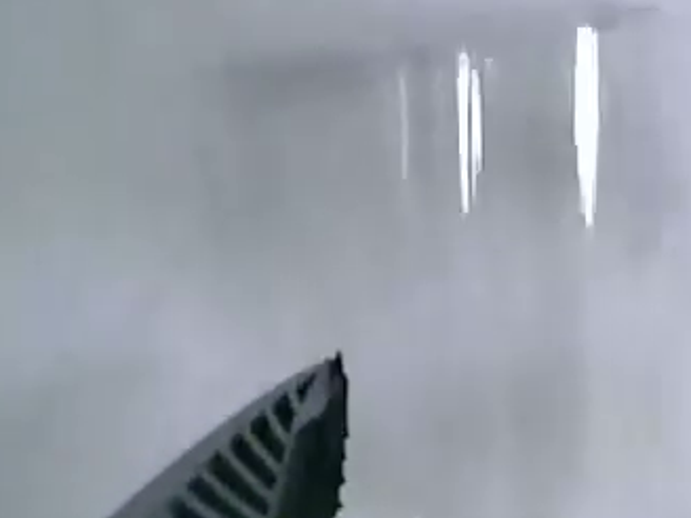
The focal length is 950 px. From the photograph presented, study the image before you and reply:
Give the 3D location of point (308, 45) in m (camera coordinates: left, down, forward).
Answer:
(0.006, -0.034, 0.154)

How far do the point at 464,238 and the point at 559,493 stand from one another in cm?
4.5

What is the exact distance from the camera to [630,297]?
153mm

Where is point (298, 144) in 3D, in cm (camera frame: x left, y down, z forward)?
(0.8, -1.9, 15.5)

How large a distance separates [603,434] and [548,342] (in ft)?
0.059

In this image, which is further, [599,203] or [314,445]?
[599,203]

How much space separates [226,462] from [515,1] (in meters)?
0.088

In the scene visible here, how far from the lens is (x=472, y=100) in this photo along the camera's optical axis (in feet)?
0.501

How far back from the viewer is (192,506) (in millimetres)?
100

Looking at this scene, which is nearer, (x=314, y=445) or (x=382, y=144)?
(x=314, y=445)

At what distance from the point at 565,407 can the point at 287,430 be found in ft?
0.196

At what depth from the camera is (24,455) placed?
162 millimetres

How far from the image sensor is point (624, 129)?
151 mm

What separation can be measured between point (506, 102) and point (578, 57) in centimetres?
1.4

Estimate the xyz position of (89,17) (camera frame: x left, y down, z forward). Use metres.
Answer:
(0.041, -0.039, 0.156)

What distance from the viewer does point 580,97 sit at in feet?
0.497

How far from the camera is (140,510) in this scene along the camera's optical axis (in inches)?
3.90

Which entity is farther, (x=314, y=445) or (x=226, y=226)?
(x=226, y=226)

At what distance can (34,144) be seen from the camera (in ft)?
0.519

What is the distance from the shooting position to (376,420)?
0.516ft
